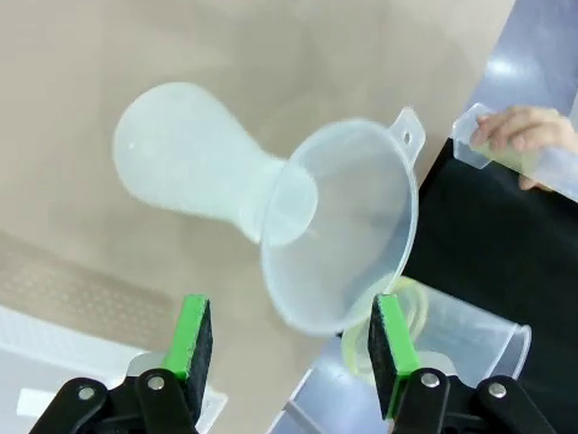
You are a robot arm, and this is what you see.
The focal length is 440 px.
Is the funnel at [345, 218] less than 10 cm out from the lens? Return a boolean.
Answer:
False
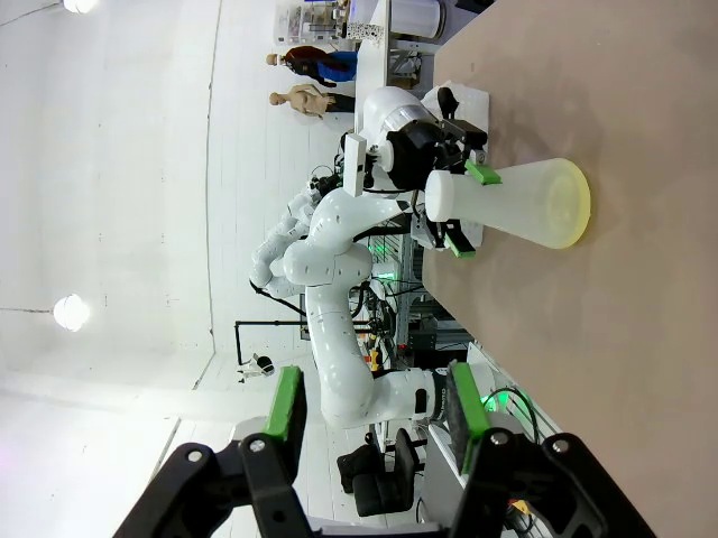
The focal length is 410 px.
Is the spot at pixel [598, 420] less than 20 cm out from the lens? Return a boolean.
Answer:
False
